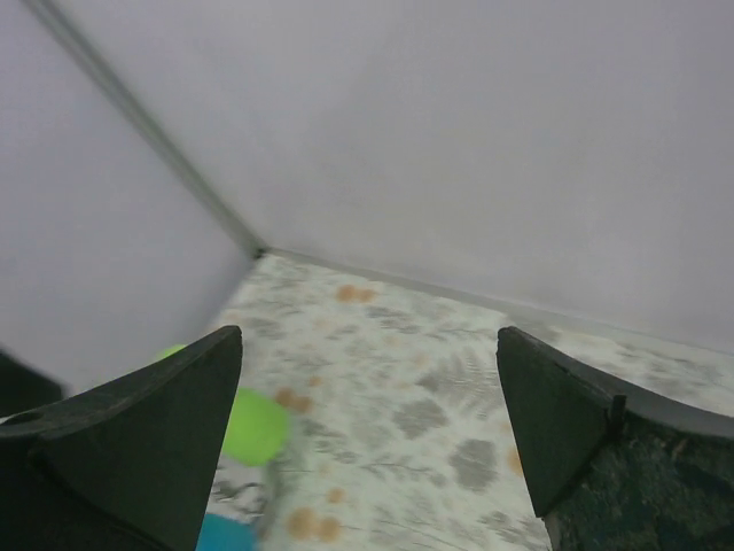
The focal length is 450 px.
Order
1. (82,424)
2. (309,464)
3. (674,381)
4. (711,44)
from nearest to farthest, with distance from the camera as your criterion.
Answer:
(82,424) < (711,44) < (674,381) < (309,464)

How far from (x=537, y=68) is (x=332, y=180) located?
0.330 m

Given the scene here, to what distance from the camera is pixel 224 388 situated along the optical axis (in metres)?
0.132

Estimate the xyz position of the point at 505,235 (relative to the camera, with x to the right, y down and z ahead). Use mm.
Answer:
(159, -53, 533)

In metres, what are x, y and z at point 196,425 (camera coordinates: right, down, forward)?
(-0.043, 0.036, 0.111)

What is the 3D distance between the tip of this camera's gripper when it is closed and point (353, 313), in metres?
0.592

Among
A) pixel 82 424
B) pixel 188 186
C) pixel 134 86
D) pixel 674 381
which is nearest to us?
pixel 82 424

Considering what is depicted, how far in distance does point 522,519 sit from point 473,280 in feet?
1.016

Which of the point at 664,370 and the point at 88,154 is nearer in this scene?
the point at 664,370

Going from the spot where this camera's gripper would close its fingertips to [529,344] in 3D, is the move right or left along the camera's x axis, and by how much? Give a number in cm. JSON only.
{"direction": "right", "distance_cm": 4.3}

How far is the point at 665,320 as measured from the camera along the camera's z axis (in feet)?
1.688

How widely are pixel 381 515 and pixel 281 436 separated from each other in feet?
0.498

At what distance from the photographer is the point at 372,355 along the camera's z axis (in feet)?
2.219

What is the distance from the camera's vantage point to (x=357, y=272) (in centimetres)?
79.3

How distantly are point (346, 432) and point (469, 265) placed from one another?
285 mm

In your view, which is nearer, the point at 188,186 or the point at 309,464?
the point at 309,464

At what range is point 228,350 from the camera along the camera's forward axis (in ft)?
0.443

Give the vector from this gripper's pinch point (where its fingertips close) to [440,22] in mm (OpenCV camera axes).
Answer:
(56, -224, 205)

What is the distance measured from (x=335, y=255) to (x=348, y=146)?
11.95 inches

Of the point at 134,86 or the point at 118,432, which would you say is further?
the point at 134,86

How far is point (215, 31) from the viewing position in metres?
0.489

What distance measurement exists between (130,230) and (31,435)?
790 mm

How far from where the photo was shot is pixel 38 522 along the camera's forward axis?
2.44 inches

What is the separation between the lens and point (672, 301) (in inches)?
19.01

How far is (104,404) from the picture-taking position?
0.083 m

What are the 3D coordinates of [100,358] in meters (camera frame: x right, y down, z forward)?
(-0.461, 0.133, 0.758)

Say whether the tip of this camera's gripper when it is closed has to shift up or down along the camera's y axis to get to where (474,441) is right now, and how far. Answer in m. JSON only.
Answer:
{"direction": "down", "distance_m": 0.176}
